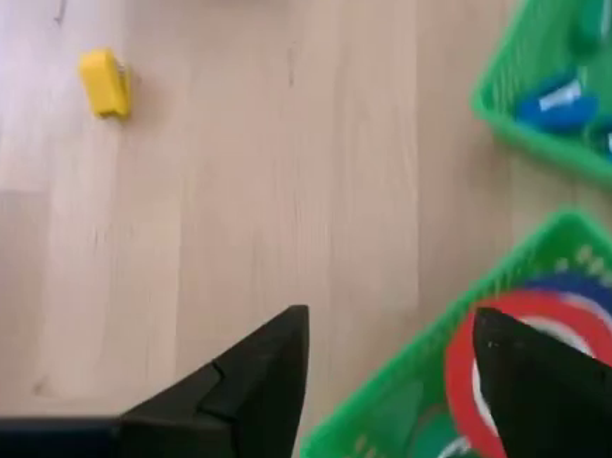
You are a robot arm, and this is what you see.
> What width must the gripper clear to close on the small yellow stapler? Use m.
0.025 m.
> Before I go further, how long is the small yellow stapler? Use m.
0.039 m.
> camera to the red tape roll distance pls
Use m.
0.158 m.
